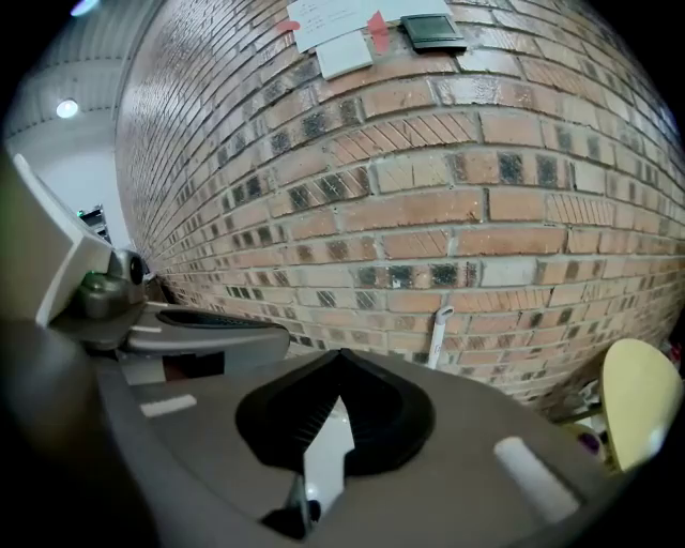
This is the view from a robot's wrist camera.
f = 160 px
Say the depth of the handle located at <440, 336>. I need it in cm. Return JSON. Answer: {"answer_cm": 32.5}
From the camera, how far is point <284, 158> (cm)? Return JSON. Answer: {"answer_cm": 27.5}
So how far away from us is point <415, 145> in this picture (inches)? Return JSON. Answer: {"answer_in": 7.8}
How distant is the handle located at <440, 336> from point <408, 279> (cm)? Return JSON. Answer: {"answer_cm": 16.8}
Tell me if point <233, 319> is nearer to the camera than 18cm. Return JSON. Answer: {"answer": true}
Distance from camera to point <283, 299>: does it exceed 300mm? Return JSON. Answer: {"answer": true}
